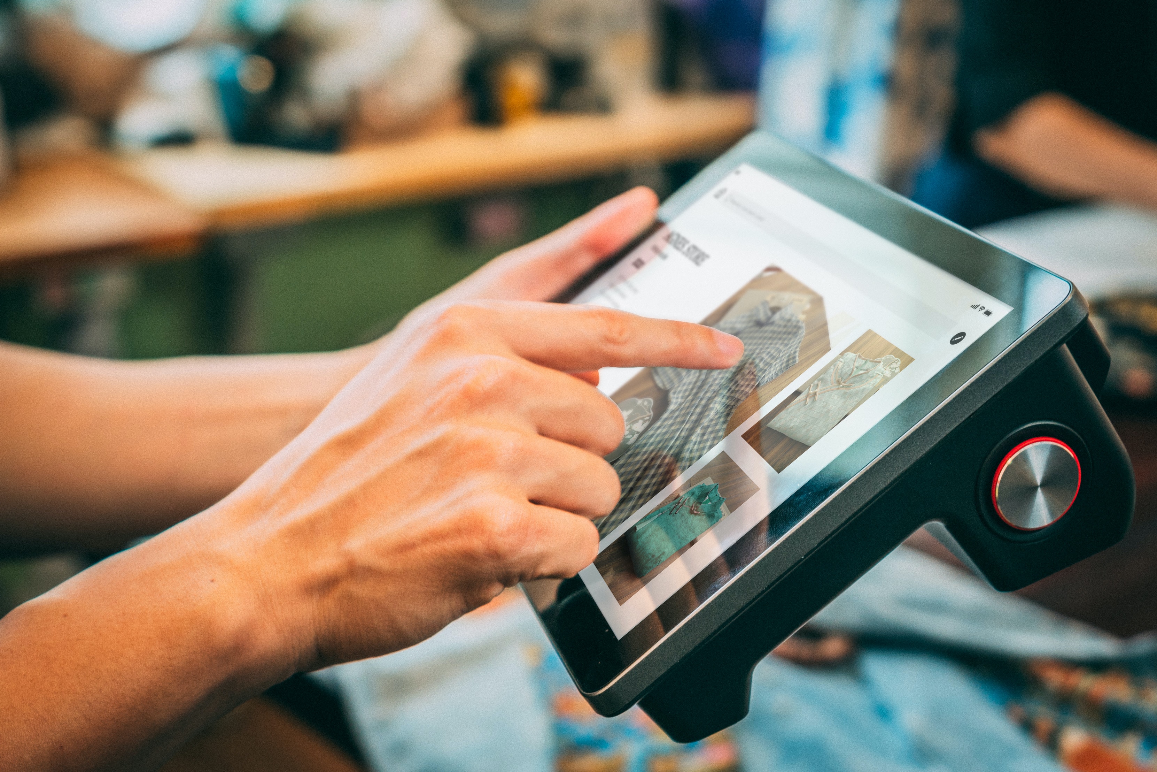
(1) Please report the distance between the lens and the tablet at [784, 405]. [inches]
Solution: 13.8 in
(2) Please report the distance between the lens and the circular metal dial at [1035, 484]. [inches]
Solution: 13.3 in
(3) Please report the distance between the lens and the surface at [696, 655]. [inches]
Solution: 13.4 in
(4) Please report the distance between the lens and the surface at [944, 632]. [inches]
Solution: 18.1 in
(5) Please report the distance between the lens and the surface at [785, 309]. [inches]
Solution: 14.5 in
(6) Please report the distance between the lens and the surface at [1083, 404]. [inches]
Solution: 13.1 in
